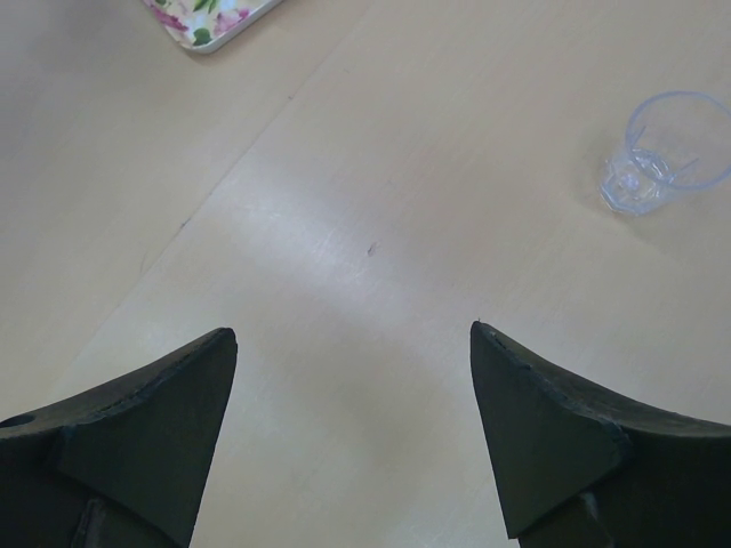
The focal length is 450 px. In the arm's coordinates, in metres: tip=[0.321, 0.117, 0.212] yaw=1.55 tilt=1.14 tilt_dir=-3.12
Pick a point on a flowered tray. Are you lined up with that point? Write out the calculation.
Flowered tray: at (201, 25)
Going straight down, the gripper lands at: (390, 370)
Error right in the image ~ -0.161 m
Error up in the image ~ 0.308 m
Image right, in the arm's axes = (cos(yaw), sin(yaw)) = (cos(1.55), sin(1.55)) = (0.021, 1.000)
Image up, in the arm's axes = (-sin(yaw), cos(yaw)) = (-1.000, 0.021)
Move = error right * image right + error up * image up = -0.161 * (0.021, 1.000) + 0.308 * (-1.000, 0.021) = (-0.311, -0.155) m
Goal = tip + move = (0.321, 0.117) + (-0.311, -0.155) = (0.010, -0.038) m
Distance to move = sqrt((-0.311)**2 + (-0.155)**2) = 0.347 m
Lined up (within 0.02 m)? 0.347 >= 0.02, so no
